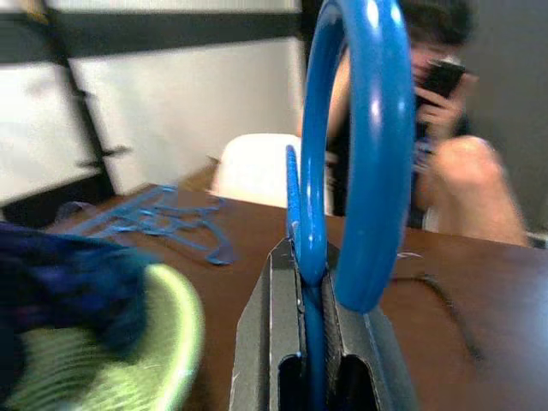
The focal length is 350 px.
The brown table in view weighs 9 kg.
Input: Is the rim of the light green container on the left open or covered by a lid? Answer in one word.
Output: Open
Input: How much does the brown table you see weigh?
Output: The brown table weighs 9 kg.
Input: From where the camera is, is point (348,253) the more distant one compared to point (119,362)? True or false?
Output: false
Input: is point (356,341) further away than 3 cm from cam
True or false?
Output: true
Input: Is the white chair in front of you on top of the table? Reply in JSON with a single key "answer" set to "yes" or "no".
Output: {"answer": "no"}
Input: What distance separates point (467,315) from the camera?
Output: ~38.3 cm
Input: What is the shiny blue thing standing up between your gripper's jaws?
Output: It is a smooth, shiny blue loop, like a thick bent cord or tube.
